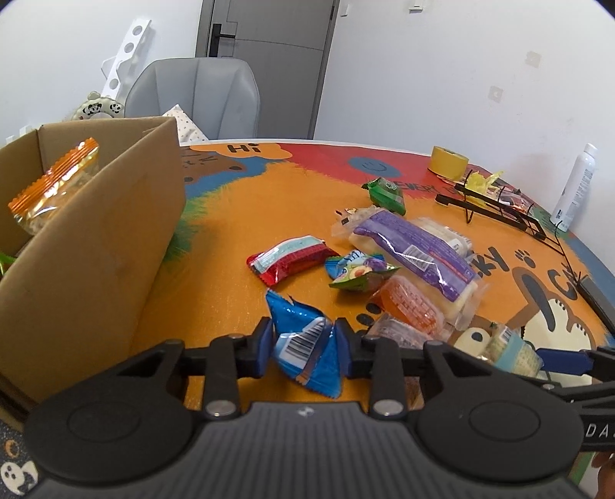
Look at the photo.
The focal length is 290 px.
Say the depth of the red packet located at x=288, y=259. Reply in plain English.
Close to 20.8 cm.
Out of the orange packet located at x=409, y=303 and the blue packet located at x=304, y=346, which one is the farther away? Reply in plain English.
Looks like the orange packet.
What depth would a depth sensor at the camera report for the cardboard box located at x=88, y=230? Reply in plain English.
I'd estimate 8.9 cm.
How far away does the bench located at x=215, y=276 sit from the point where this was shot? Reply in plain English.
Maybe 20.6 cm.
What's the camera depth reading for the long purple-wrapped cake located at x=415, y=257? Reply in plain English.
It's roughly 21.2 cm from the lens.
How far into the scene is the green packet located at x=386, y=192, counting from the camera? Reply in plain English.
The camera is 30.9 cm from the green packet located at x=386, y=192.
